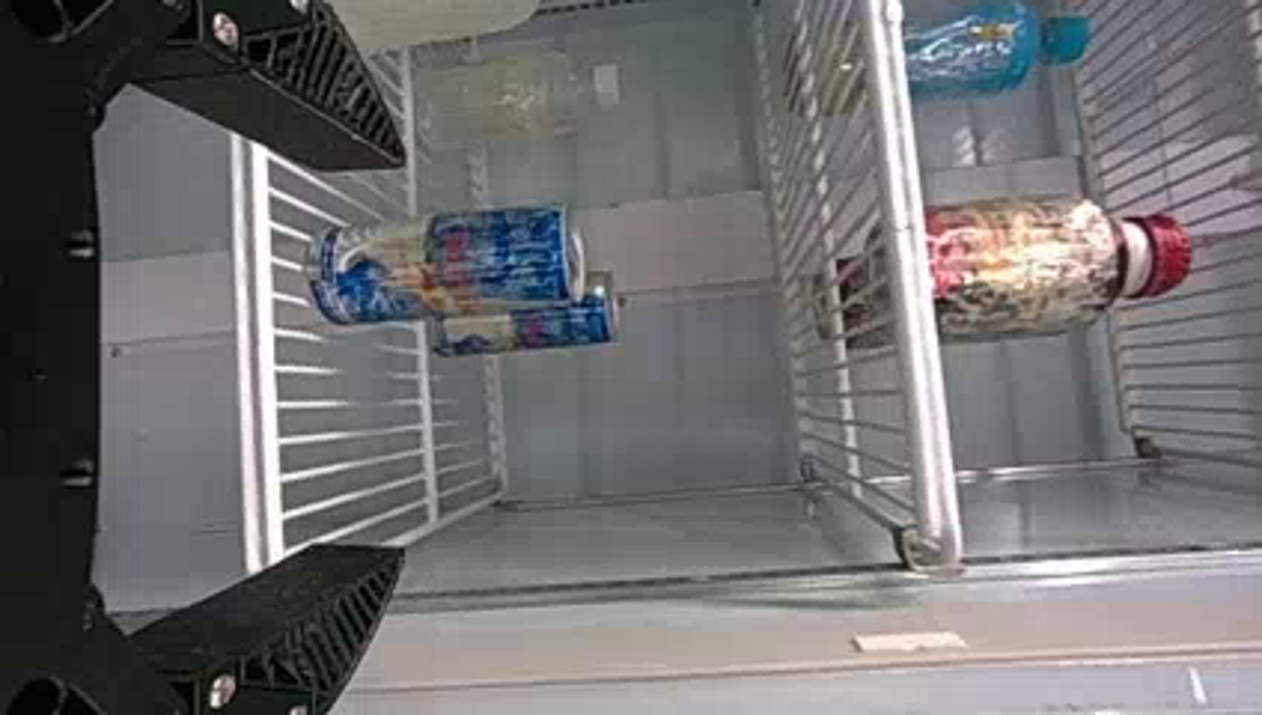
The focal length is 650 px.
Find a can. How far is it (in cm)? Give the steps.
Position in the image: (564, 326)
Edges: (436, 326), (616, 306)
Size in pixels = sqrt((616 - 436)^2 + (326 - 306)^2) = 181 px
Real size ≈ 12.8 cm
Depth = focal length * real size / size in pixels = 650 * 12.8 / 181 = 46.0 cm
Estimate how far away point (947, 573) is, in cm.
27.7
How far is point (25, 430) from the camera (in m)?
0.074
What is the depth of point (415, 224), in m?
0.328
